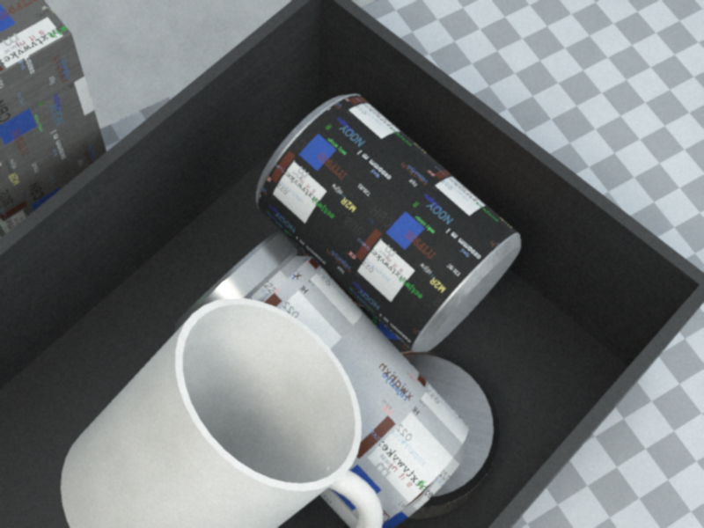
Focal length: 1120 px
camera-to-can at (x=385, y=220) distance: 0.495 meters
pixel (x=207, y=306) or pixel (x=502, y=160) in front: Pixel (x=207, y=306)
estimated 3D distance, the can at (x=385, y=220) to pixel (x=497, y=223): 0.052 meters
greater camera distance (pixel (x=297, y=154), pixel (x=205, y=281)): Pixel (x=205, y=281)
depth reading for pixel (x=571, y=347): 0.638 meters
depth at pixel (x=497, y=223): 0.506 meters
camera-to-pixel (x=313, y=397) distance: 0.473 meters
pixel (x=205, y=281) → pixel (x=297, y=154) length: 0.163 meters
